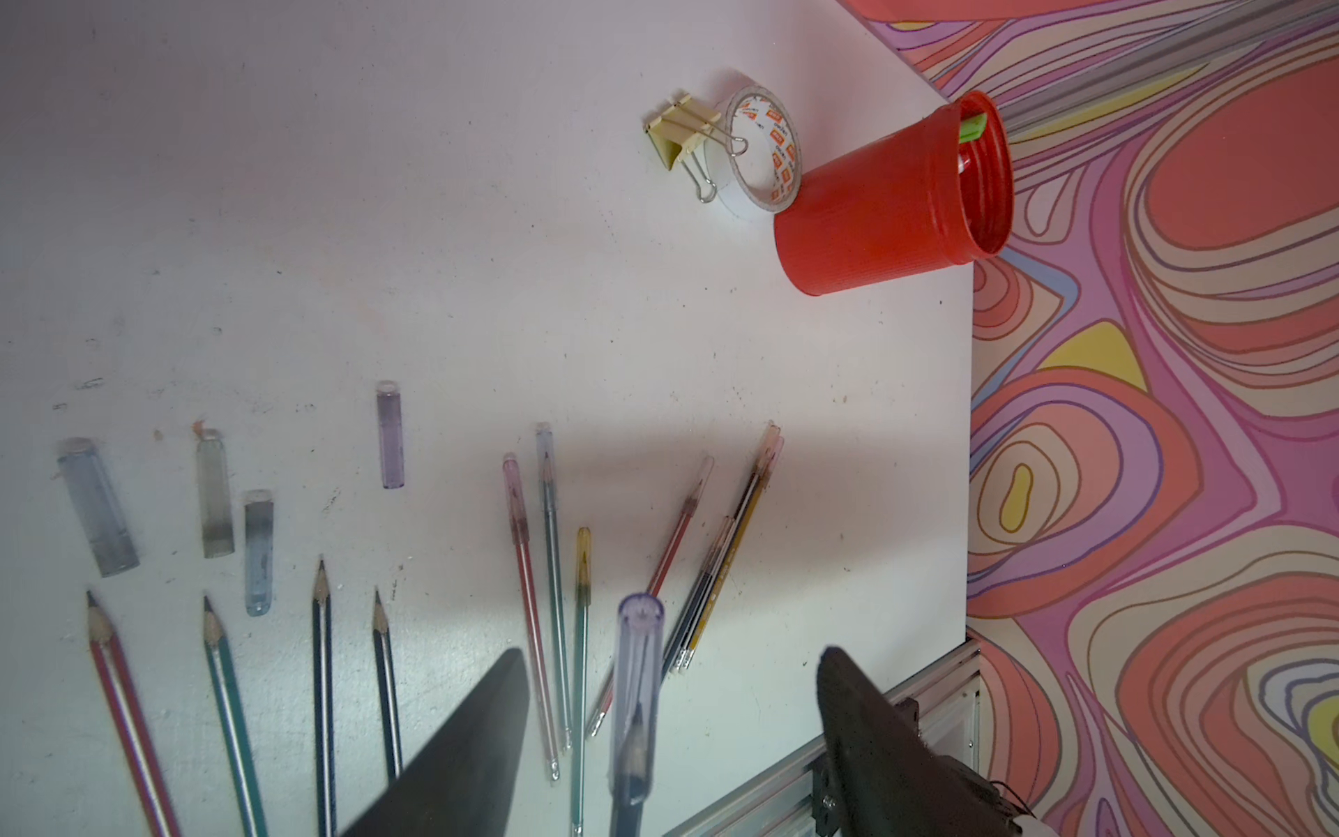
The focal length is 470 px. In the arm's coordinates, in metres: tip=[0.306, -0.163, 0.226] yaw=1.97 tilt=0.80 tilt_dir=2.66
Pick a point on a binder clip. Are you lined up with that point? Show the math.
Binder clip: at (681, 137)
Where the gripper would land if it went straight down: (437, 511)
Offset right in the image ≈ 0.153 m
Offset up in the image ≈ 0.234 m
Image right, in the arm's axes = (cos(yaw), sin(yaw)) = (cos(1.97), sin(1.97)) = (-0.389, 0.921)
Image up, in the arm's axes = (-sin(yaw), cos(yaw)) = (-0.921, -0.389)
Move = offset right × image right + offset up × image up = 0.153 × (-0.389, 0.921) + 0.234 × (-0.921, -0.389) = (-0.275, 0.050) m
Target = tip + move = (0.306, -0.163) + (-0.275, 0.050) = (0.031, -0.113) m
Length of the move = √((-0.275)² + 0.050²) = 0.280 m
Lined up (within 0.02 m)? 0.280 ≥ 0.02, so no
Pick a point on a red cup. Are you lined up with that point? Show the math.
Red cup: at (868, 209)
Where the gripper would land if it went straight down: (437, 511)
Offset right in the image ≈ 0.279 m
Offset up in the image ≈ 0.195 m
Image right, in the arm's axes = (cos(yaw), sin(yaw)) = (cos(1.97), sin(1.97)) = (-0.389, 0.921)
Image up, in the arm's axes = (-sin(yaw), cos(yaw)) = (-0.921, -0.389)
Move = offset right × image right + offset up × image up = 0.279 × (-0.389, 0.921) + 0.195 × (-0.921, -0.389) = (-0.288, 0.181) m
Target = tip + move = (0.306, -0.163) + (-0.288, 0.181) = (0.018, 0.018) m
Length of the move = √((-0.288)² + 0.181²) = 0.340 m
Lined up (within 0.02 m)? 0.340 ≥ 0.02, so no
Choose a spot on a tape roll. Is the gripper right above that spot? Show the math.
Tape roll: at (782, 144)
Where the gripper would land if it went straight down: (437, 511)
Offset right in the image ≈ 0.271 m
Offset up in the image ≈ 0.272 m
Image right, in the arm's axes = (cos(yaw), sin(yaw)) = (cos(1.97), sin(1.97)) = (-0.389, 0.921)
Image up, in the arm's axes = (-sin(yaw), cos(yaw)) = (-0.921, -0.389)
Move = offset right × image right + offset up × image up = 0.271 × (-0.389, 0.921) + 0.272 × (-0.921, -0.389) = (-0.356, 0.144) m
Target = tip + move = (0.306, -0.163) + (-0.356, 0.144) = (-0.050, -0.019) m
Length of the move = √((-0.356)² + 0.144²) = 0.384 m
Lined up (within 0.02 m)? 0.384 ≥ 0.02, so no
